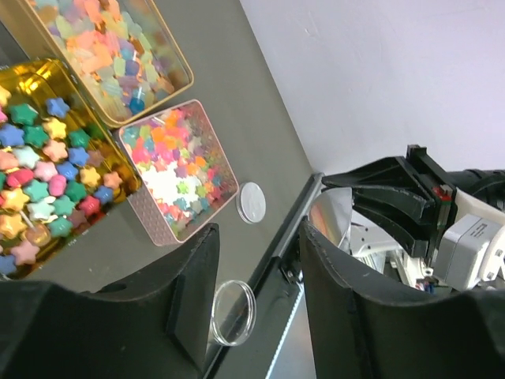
How much approach distance remains between the fingertips and the gold tin at (21, 19)?

25.8 cm.

Say whether the arm needs to shift left or right to align with the gold tin at (21, 19).

Left.

